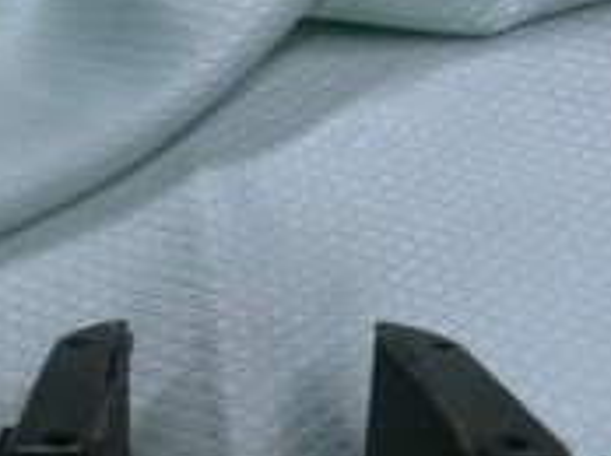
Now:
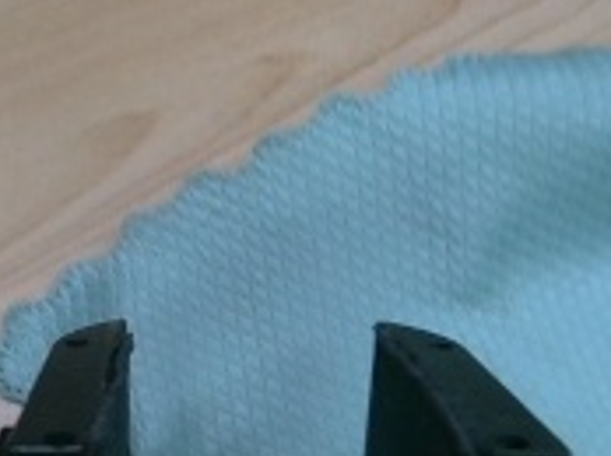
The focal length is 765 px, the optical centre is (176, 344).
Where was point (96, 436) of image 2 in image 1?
on the gripper
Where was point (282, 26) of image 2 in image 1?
out of view
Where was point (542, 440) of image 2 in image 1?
on the gripper
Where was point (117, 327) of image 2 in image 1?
on the gripper
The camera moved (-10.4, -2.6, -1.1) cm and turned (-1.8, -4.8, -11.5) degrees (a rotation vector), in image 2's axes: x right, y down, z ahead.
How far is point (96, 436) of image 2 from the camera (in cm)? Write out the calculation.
Match in image 1: it moves with the camera, so can't triangulate
Depth by eye ~ 7.6 cm
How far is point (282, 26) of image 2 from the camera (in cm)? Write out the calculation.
Match in image 1: out of view, so can't triangulate
Depth by eye ~ 17.3 cm
